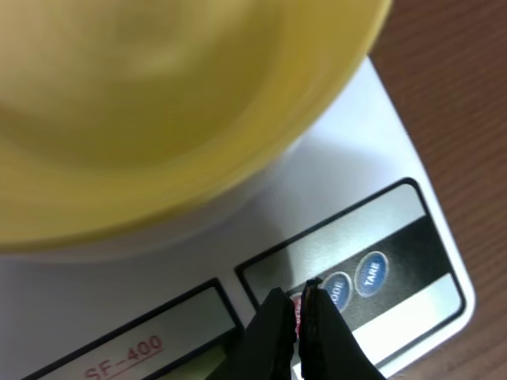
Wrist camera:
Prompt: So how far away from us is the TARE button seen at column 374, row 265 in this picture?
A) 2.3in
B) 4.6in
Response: B) 4.6in

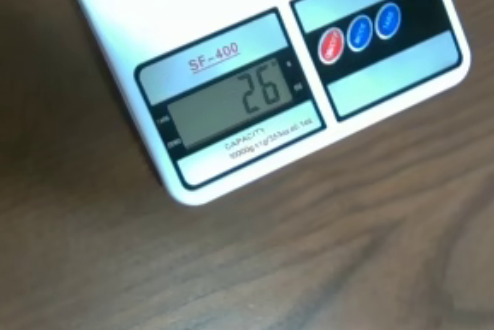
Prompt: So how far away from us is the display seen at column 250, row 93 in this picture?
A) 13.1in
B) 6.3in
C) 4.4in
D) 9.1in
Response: D) 9.1in

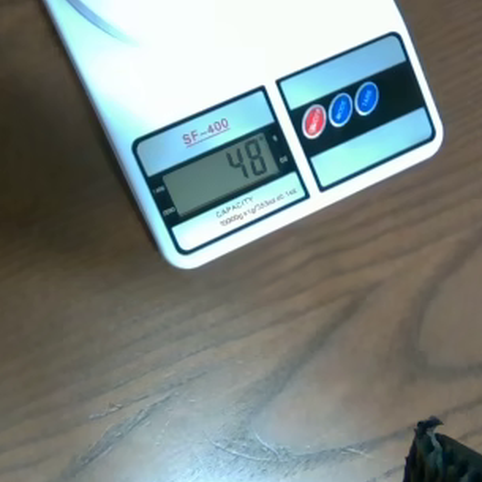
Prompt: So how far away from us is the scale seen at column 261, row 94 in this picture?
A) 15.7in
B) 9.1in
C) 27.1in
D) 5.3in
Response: B) 9.1in

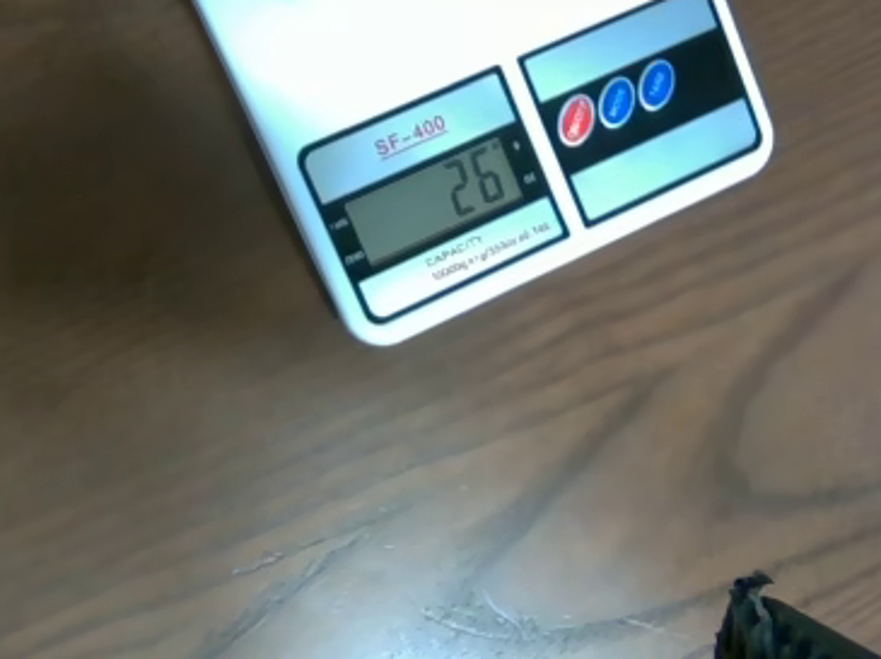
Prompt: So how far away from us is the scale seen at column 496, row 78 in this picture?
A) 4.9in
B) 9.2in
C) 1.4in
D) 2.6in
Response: B) 9.2in

